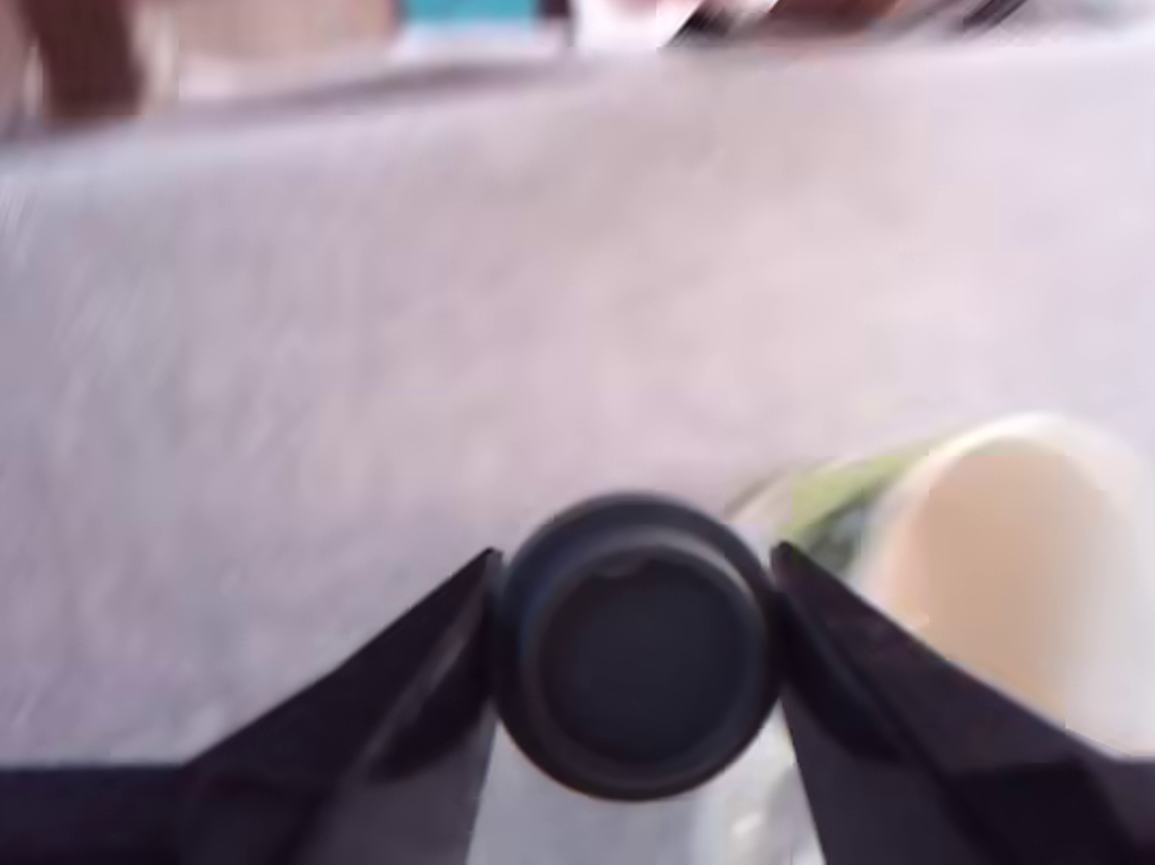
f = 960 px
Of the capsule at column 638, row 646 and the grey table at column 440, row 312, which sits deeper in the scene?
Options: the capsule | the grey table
the grey table
